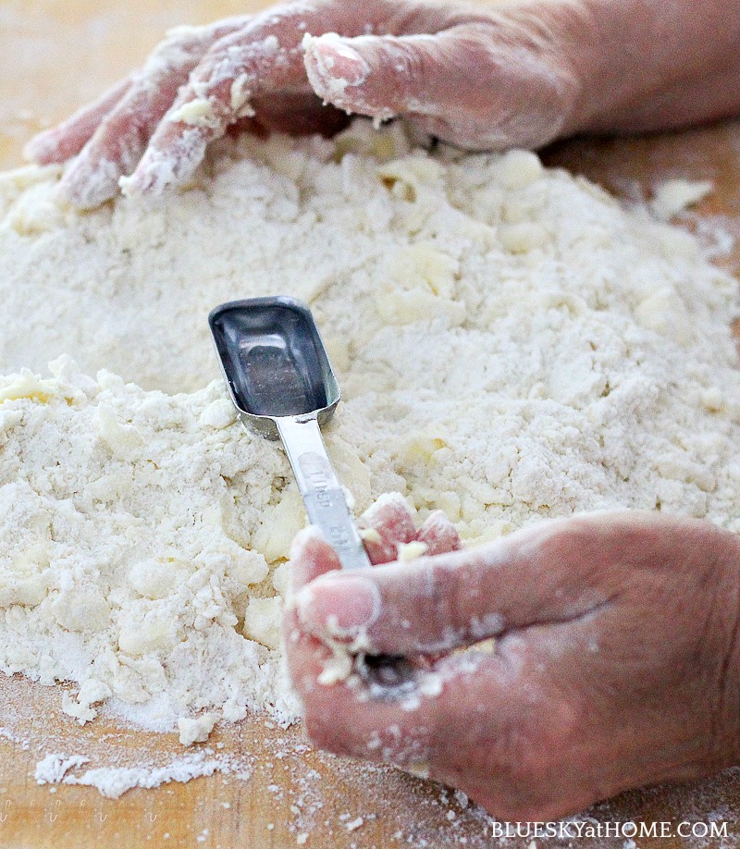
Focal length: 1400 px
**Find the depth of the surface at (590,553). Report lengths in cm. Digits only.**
27.2

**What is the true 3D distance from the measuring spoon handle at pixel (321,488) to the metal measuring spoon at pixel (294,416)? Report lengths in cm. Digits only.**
3.0

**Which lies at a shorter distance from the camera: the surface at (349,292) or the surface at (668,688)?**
surface at (668,688)

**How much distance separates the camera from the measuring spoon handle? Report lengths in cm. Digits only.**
29.4

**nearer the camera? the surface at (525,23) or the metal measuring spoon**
metal measuring spoon

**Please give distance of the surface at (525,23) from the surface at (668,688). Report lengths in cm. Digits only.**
23.1

